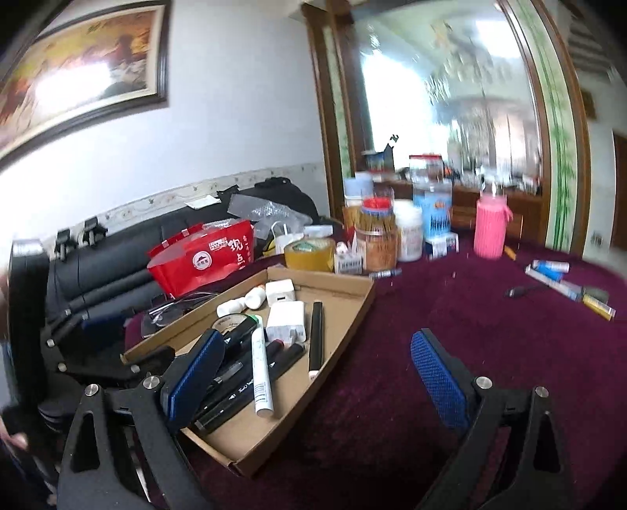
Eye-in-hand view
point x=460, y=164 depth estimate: 111 cm
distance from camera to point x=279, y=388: 21 cm
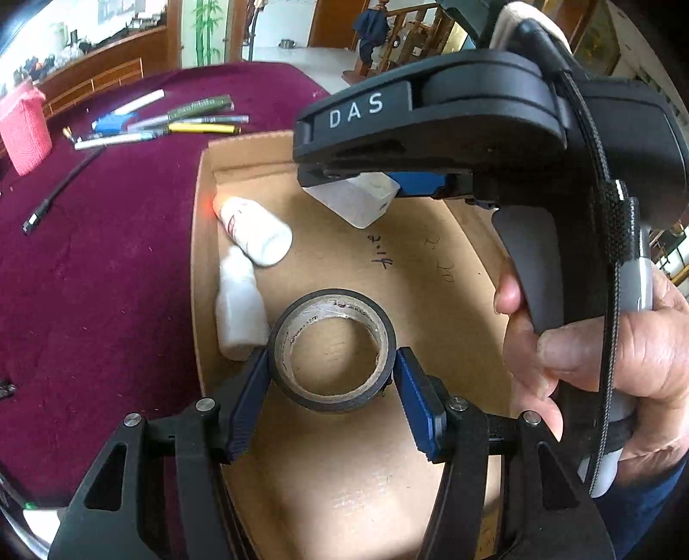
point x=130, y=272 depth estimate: 15 cm
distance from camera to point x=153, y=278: 15 cm
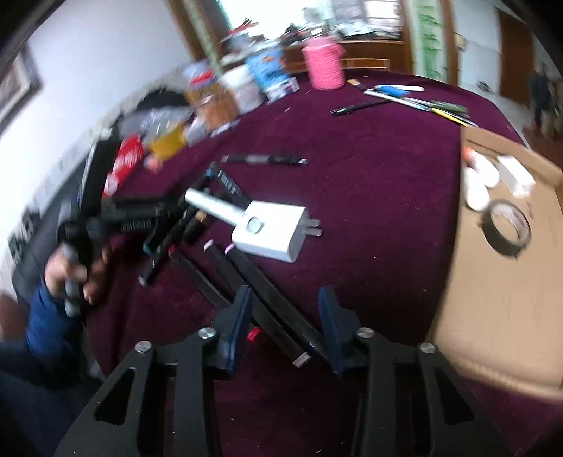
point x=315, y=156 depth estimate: 29 cm
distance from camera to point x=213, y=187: 30 cm
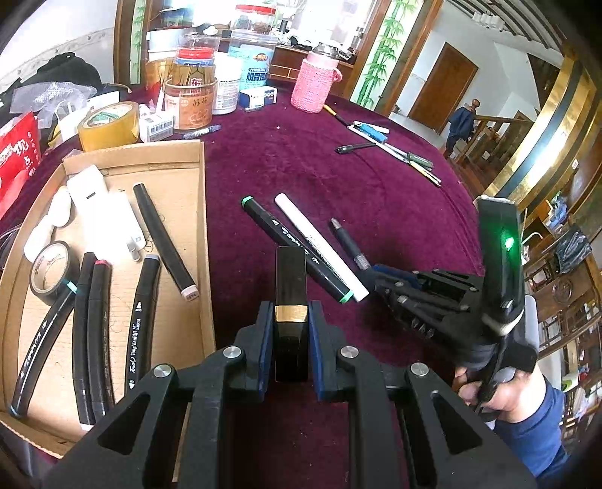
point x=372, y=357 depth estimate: 7 cm
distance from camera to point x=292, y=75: 94 cm
